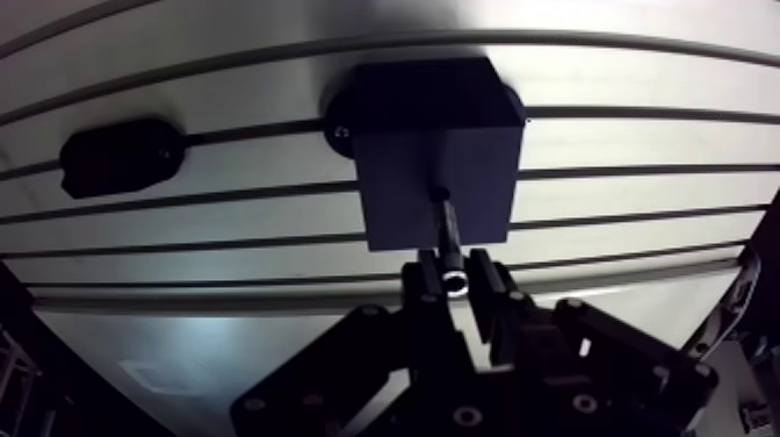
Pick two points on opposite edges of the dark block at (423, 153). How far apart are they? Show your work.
Real size ~ 7.3 cm
Edge pixels: (355, 158), (519, 147)
Apparent size = sqrt((519 - 355)**2 + (158 - 147)**2) = 164 px
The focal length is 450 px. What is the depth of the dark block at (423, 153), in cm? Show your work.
Distance from the camera = focal length * real size / apparent size = 450 * 7.3 / 164 = 20.0 cm
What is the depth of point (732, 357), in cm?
239.1
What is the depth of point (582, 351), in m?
0.12
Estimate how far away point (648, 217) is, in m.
0.32
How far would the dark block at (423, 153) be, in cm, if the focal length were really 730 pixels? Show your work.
Distance from the camera = focal length * real size / apparent size = 730 * 7.3 / 164 = 32.5 cm
